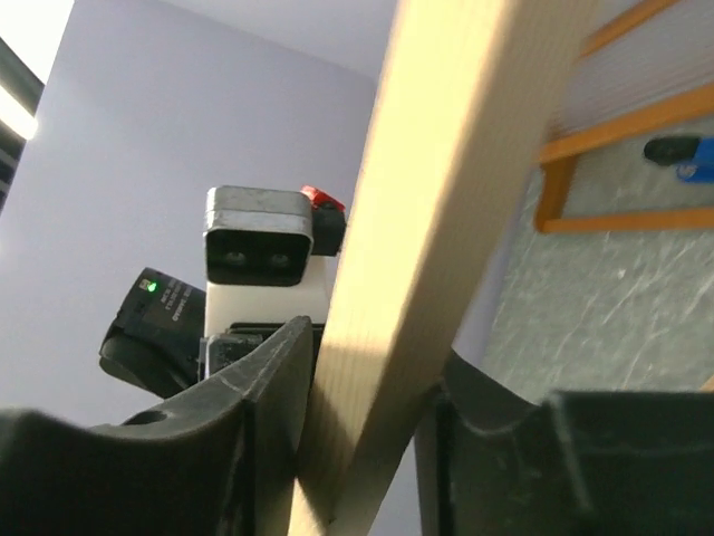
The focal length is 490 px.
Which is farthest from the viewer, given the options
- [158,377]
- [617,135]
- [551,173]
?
[551,173]

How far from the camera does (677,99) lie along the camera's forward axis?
35.7 centimetres

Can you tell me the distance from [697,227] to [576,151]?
0.15 metres

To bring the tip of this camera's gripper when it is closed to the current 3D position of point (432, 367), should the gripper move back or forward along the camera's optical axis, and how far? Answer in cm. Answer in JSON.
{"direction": "back", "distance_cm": 6.4}

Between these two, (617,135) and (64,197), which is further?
(64,197)

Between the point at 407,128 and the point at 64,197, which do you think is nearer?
the point at 407,128

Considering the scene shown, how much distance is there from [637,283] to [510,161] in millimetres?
594

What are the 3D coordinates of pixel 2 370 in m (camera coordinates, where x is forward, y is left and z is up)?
(0.778, 0.552, -0.159)

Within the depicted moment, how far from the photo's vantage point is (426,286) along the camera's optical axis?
7.3 cm

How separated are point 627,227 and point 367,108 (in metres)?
0.51

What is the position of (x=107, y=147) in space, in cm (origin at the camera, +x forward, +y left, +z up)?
(82.8, 41.7, 20.1)

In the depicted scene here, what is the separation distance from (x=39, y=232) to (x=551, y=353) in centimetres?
82.3

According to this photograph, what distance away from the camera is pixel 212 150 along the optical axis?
855mm

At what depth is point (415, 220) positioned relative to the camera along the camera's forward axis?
2.72 inches

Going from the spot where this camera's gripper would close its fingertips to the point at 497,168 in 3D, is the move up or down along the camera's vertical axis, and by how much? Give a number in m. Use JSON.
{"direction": "up", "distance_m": 0.031}

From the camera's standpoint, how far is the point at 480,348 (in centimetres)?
91.7

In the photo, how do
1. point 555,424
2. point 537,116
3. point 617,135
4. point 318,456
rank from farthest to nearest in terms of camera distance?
1. point 617,135
2. point 318,456
3. point 537,116
4. point 555,424

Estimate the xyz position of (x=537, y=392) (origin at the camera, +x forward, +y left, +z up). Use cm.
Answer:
(70.2, -26.7, -18.4)

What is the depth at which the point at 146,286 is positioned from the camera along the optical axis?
275mm

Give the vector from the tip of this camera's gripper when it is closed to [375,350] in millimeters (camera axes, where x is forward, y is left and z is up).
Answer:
(-67, -1, 4)

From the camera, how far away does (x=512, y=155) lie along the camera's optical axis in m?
0.06

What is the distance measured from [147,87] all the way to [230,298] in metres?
0.77

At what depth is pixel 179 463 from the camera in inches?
2.12

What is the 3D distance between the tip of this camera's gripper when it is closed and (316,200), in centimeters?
7.9

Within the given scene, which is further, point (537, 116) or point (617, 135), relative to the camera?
point (617, 135)

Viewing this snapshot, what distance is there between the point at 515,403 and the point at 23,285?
903 mm

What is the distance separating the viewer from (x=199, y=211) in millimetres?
843
